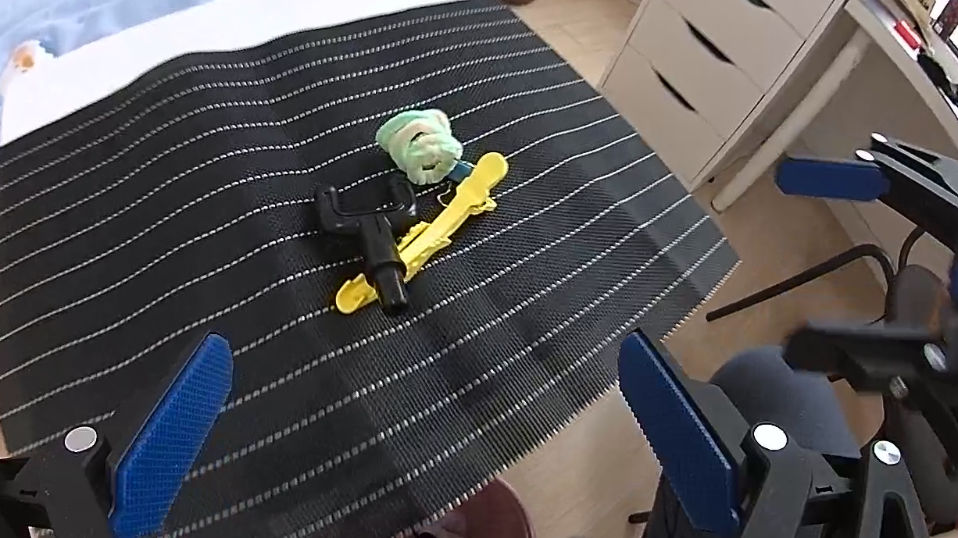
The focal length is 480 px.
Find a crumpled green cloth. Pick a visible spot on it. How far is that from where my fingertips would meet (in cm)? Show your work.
Where the fingertips would meet: at (424, 329), depth ≈ 13.1 cm
Crumpled green cloth: at (420, 145), depth ≈ 24.2 cm
Forward = object depth - fingertip depth = 24.2 - 13.1 = 11.1 cm
Right of the fingertips ≈ -0.2 cm
Down from the fingertips ≈ -6.5 cm
Straight-line distance = √(forward² + right² + down²) = √(11.1² + (-0.2)² + (-6.5)²) = 12.9 cm
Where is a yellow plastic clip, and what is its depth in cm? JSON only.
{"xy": [444, 223], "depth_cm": 23.4}
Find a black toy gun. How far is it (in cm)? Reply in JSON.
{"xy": [369, 231], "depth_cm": 21.7}
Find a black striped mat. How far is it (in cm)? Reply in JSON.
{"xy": [186, 223], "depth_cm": 22.1}
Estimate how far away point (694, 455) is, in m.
0.070
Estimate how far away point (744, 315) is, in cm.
85.4
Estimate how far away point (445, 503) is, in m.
0.170
